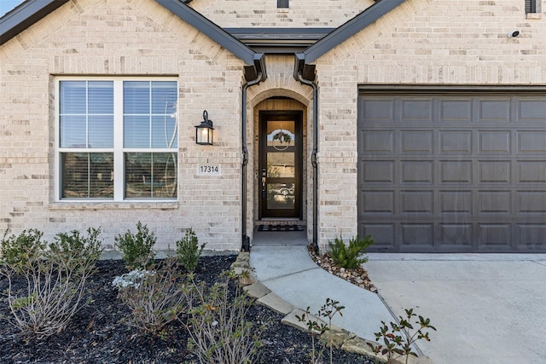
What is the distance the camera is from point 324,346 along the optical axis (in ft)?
7.00

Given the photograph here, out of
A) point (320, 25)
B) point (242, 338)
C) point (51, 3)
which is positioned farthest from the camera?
point (320, 25)

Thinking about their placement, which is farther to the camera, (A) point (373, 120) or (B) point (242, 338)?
(A) point (373, 120)

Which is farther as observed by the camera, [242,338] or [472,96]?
[472,96]

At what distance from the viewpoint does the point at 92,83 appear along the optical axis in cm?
477

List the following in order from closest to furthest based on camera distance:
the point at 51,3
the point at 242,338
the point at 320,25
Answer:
the point at 242,338
the point at 51,3
the point at 320,25

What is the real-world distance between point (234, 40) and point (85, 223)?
3975 millimetres

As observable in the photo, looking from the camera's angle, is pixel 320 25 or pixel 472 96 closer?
pixel 472 96

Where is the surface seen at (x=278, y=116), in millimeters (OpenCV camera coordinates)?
(140, -1657, 6859)

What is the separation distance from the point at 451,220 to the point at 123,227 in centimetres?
580

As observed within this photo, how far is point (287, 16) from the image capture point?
5.78 m

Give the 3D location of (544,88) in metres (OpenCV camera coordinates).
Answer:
(4.80, -1.66, 4.81)

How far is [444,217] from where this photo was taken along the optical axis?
193 inches

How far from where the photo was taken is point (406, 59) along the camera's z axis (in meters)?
4.70

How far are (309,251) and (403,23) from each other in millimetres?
4261

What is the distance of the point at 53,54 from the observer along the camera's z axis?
15.0ft

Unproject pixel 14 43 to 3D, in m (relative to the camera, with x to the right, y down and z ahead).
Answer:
(-4.32, -2.33, 4.55)

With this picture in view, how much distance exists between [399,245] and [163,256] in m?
4.16

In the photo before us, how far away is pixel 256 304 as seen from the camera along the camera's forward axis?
2973mm

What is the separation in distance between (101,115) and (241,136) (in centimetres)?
247

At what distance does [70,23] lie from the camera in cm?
457

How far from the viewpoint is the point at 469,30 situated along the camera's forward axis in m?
4.66

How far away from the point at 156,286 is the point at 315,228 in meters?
3.00
